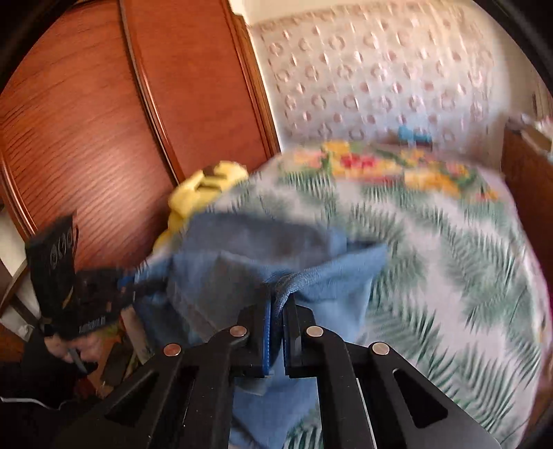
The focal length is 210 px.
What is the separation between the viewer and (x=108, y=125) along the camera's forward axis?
513 mm

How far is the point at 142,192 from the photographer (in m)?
0.702

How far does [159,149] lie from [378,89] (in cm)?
174.8

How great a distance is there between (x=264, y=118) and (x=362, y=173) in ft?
2.289

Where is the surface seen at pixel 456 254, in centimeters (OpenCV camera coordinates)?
(30.1, 2.5, 26.0)

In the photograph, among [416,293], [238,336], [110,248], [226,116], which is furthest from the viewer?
[226,116]

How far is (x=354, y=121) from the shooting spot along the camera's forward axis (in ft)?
5.464

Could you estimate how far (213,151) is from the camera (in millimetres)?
960

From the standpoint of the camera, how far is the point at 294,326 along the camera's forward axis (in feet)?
0.278

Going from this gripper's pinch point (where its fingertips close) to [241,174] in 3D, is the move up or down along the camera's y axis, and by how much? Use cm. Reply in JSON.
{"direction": "up", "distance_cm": 29.1}

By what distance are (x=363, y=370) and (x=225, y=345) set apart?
51 mm

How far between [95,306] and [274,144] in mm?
1395

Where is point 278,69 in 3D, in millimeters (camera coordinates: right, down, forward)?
(59, -1632, 1608)

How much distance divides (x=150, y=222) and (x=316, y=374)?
854 mm

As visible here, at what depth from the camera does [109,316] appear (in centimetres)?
14.7

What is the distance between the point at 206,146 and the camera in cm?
91.6

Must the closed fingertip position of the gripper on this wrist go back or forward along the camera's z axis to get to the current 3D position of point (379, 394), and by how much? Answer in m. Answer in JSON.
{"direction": "back", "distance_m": 0.081}

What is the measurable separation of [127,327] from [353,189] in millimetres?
493

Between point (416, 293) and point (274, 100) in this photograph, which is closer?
point (416, 293)

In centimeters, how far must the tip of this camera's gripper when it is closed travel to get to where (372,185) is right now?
43.7

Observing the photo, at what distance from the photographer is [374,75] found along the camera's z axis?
1276mm

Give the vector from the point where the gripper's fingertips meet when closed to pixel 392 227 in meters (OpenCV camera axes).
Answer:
(0.212, -0.056, 0.213)

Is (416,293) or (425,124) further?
(425,124)

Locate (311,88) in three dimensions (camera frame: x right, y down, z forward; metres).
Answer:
(0.361, -1.392, 1.626)

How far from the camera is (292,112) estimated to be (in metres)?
1.890

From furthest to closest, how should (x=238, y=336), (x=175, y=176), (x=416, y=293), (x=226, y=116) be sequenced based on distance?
(x=226, y=116), (x=175, y=176), (x=416, y=293), (x=238, y=336)

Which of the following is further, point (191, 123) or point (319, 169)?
point (319, 169)
